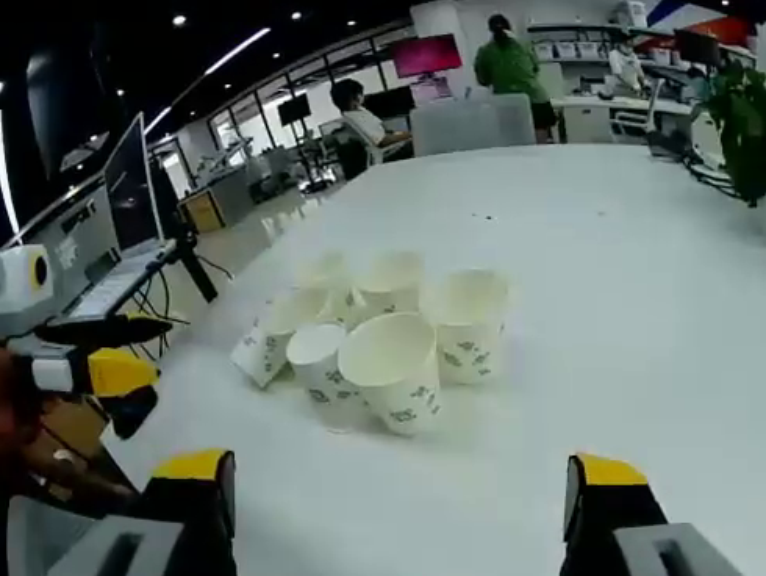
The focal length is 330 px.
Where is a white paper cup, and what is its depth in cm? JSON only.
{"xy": [388, 354], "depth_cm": 24.2}
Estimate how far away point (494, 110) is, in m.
0.940
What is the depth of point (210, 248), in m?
3.501
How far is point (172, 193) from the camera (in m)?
3.924
